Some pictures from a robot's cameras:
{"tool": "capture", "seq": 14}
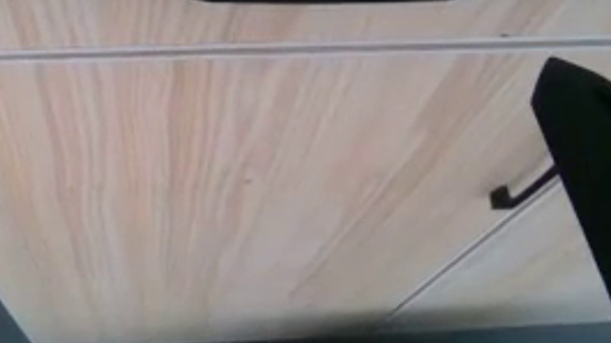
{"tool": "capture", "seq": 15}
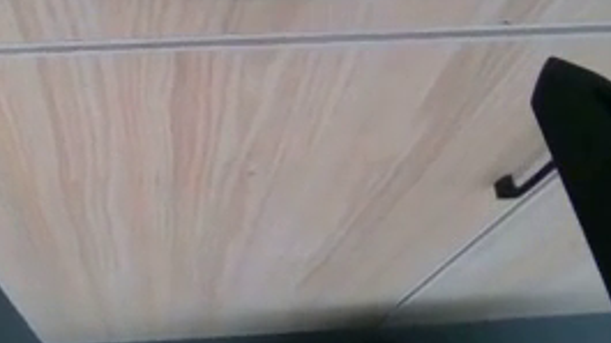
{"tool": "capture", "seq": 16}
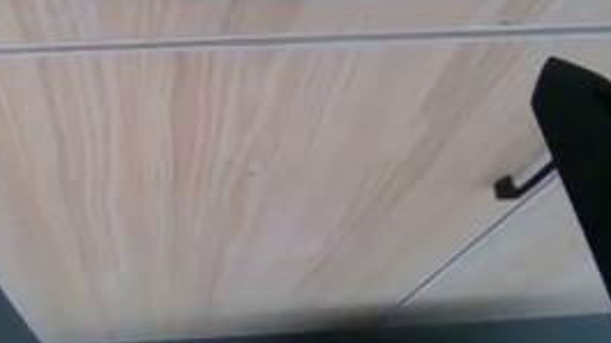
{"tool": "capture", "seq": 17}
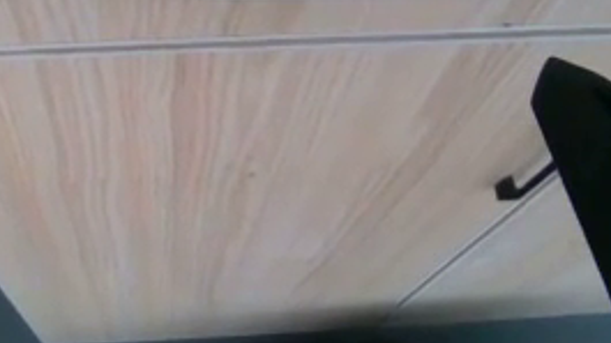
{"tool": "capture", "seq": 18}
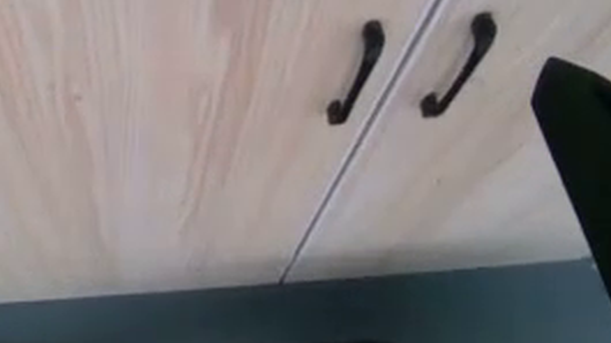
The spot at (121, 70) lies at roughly 480 mm from the camera.
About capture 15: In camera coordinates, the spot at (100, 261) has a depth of 626 mm.
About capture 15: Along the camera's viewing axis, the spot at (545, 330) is 1093 mm out.
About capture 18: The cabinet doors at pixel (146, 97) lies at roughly 517 mm from the camera.
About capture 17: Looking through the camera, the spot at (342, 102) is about 424 mm away.
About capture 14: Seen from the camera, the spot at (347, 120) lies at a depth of 436 mm.
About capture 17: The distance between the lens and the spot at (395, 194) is 570 mm.
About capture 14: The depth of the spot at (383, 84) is 404 mm.
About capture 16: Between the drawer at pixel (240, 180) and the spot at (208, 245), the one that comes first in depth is the drawer at pixel (240, 180).
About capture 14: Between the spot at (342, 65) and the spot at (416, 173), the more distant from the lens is the spot at (416, 173).
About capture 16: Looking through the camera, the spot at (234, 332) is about 946 mm away.
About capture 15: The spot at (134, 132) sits 425 mm from the camera.
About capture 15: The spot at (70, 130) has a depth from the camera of 410 mm.
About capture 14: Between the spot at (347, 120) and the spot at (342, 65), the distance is 61 mm.
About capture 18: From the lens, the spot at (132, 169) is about 619 mm away.
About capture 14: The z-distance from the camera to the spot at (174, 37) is 337 mm.
